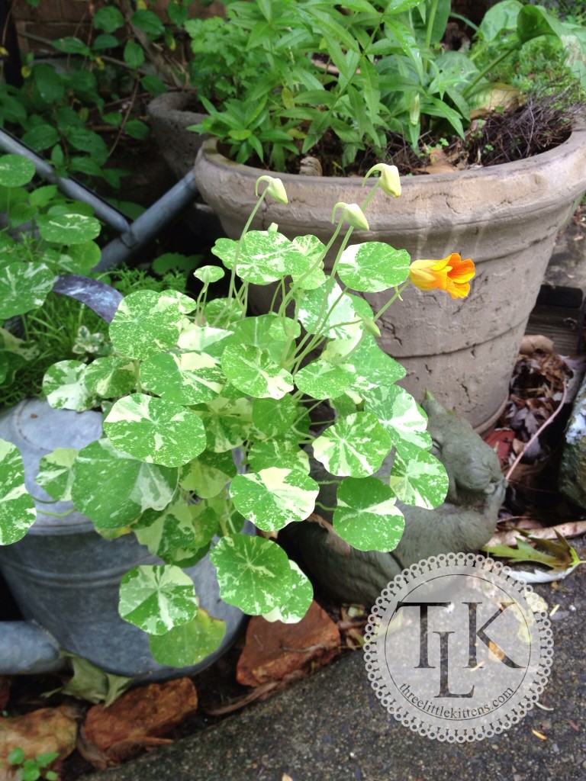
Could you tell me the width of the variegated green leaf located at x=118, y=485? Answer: The variegated green leaf located at x=118, y=485 has a width of 7.5 cm.
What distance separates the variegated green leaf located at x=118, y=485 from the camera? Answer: The camera is separated from the variegated green leaf located at x=118, y=485 by 77.5 cm.
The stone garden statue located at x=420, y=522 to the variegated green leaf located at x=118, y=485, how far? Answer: The actual distance between the stone garden statue located at x=420, y=522 and the variegated green leaf located at x=118, y=485 is close to 36.2 cm.
